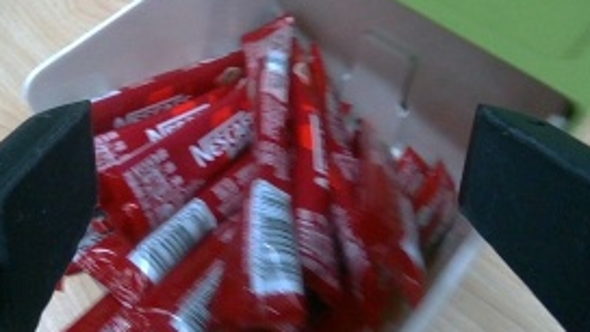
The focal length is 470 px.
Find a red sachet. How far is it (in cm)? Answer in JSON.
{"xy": [159, 176], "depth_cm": 15.9}
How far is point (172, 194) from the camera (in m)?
0.16
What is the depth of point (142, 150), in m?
0.16
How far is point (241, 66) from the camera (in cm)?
22.1
